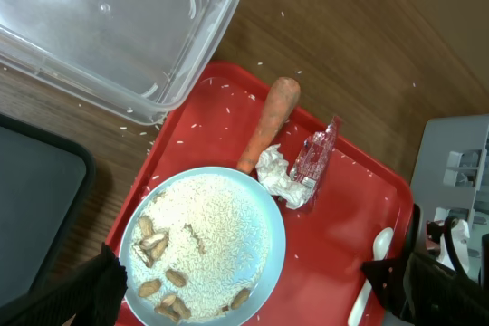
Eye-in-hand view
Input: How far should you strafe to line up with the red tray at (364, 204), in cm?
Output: 15.2 centimeters right to line up with the red tray at (364, 204).
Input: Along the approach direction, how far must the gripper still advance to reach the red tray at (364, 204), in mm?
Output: 306 millimeters more.
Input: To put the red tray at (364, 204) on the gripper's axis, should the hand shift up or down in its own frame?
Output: In the gripper's frame, pointing straight at the red tray at (364, 204) requires the gripper to move down.
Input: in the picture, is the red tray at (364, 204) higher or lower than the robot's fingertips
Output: In the picture, the red tray at (364, 204) appears higher than the robot's fingertips.
